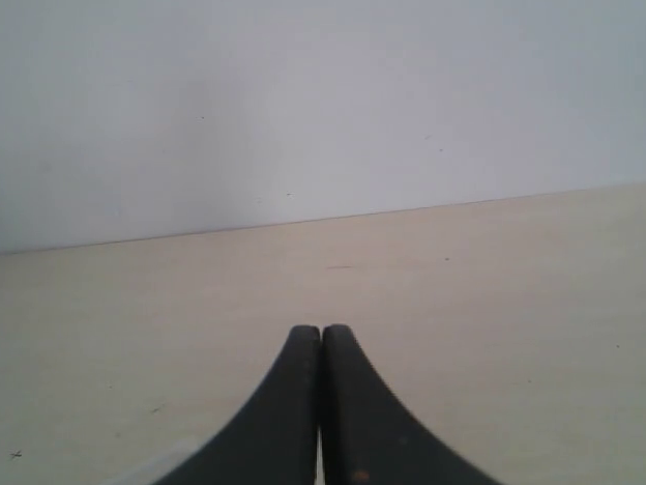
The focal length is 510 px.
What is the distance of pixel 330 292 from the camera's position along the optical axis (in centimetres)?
54.0

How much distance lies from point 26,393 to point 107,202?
33.0 centimetres

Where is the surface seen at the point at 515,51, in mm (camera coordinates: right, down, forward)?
(223, -222, 590)

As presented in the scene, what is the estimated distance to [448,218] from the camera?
0.656m

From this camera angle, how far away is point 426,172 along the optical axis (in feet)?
2.201

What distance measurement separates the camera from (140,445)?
0.392 metres

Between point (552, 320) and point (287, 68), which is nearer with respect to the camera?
point (552, 320)

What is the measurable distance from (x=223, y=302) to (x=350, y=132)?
0.270 metres

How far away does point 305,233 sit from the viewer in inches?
26.67

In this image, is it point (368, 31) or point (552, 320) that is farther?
point (368, 31)

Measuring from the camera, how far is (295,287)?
0.559 meters

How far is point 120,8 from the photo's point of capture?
606mm

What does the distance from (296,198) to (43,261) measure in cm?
36.9

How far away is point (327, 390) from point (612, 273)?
1.605 feet

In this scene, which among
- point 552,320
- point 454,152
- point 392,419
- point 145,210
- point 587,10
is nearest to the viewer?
point 392,419

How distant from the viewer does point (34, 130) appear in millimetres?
689

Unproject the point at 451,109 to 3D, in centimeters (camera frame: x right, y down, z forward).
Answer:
(15.9, -16.5, 62.8)

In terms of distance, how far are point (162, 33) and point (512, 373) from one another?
0.538 meters

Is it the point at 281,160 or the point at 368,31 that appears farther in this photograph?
the point at 281,160

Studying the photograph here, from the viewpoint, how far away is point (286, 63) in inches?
24.39

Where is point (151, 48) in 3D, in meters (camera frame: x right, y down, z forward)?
(-0.212, -0.241, 0.625)

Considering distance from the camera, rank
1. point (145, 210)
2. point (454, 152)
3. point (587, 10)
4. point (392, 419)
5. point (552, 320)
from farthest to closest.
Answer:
point (145, 210)
point (454, 152)
point (587, 10)
point (552, 320)
point (392, 419)

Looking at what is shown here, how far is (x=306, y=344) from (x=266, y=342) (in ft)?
1.265
